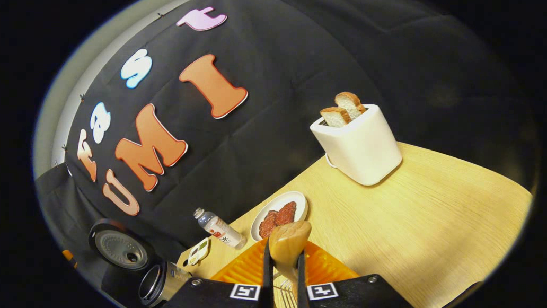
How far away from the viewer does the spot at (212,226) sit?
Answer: 424mm
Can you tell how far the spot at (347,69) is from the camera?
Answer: 563mm
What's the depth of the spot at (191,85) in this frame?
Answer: 562mm
